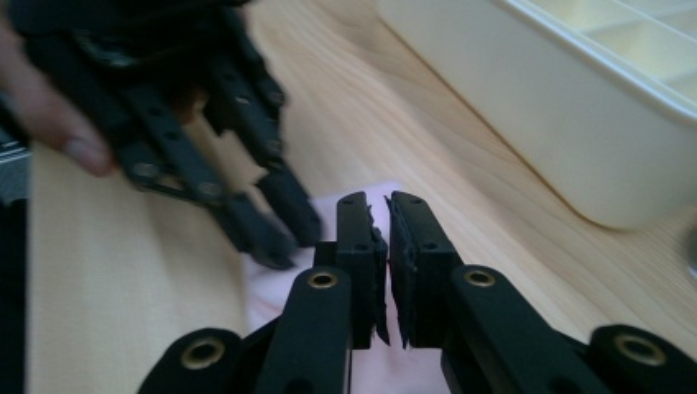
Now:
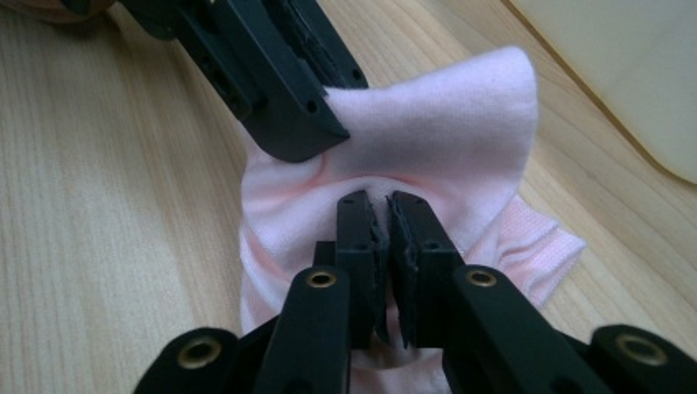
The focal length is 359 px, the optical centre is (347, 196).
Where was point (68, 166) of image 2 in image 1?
[164, 238]
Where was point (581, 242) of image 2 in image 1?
[523, 274]
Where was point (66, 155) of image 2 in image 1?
[162, 230]
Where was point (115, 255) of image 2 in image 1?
[199, 296]
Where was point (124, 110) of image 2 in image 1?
hidden
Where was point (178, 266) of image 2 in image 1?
[241, 302]
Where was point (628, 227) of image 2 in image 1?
[560, 262]
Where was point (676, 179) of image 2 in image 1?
[596, 225]
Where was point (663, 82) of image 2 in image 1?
[568, 159]
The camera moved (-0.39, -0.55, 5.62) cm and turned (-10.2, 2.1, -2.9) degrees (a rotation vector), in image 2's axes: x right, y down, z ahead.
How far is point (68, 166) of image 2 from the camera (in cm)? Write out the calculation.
In image 1: (164, 238)
Lens distortion: small
With the camera's turn undone = (164, 238) rotated by (10.2, -2.1, 2.9) degrees = (147, 164)
Parallax in x = 147 - 68 = 79 px
Pixels from centre = 147 - 347 = -200 px
Depth = (focal length · move right - pixels from centre · move ahead) / parallax = (359 · (-0.39) - (-200) · 5.62) / 79 = (-140.01 - (-1124)) / 79 = 983.99 / 79 = 12.5 cm
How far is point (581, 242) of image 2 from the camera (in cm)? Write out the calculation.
In image 1: (523, 274)
Lens distortion: small
With the camera's turn undone = (523, 274) rotated by (10.2, -2.1, 2.9) degrees = (501, 216)
Parallax in x = 501 - 581 = -80 px
Pixels from centre = 501 - 347 = 154 px
Depth = (focal length · move right - pixels from centre · move ahead) / parallax = (359 · (-0.39) - 154 · 5.62) / (-80) = (-140.01 - 865.48) / (-80) = -1005.49 / (-80) = 12.6 cm
